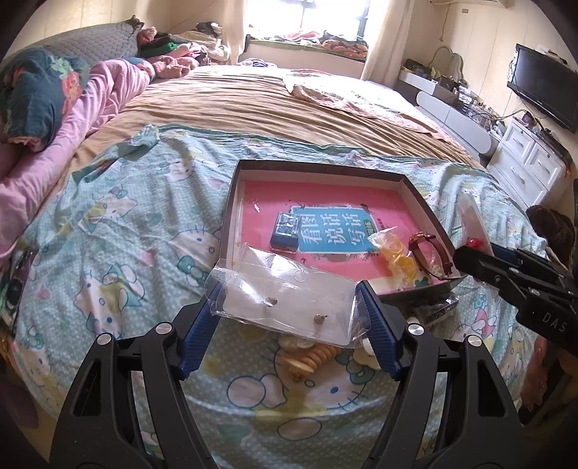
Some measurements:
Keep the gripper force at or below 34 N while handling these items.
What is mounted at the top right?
It is a black flat-screen TV.
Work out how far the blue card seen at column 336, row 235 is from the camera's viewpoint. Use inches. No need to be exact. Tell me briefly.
11 inches.
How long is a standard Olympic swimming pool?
A standard Olympic swimming pool is 50 metres long.
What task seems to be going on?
The gripper seems to be handling a clear plastic packet near some small items on a bed.
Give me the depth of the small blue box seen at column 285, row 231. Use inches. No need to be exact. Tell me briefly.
Around 10 inches.
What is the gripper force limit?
34 N
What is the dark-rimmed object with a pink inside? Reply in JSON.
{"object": "tray"}
